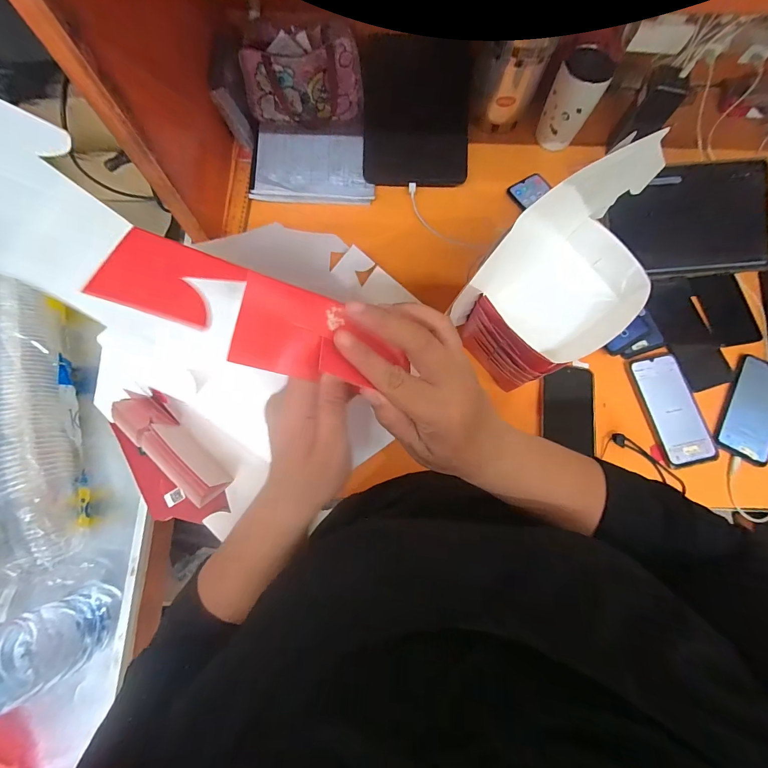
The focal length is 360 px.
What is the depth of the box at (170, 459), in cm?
47.6
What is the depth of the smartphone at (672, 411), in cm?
55.5
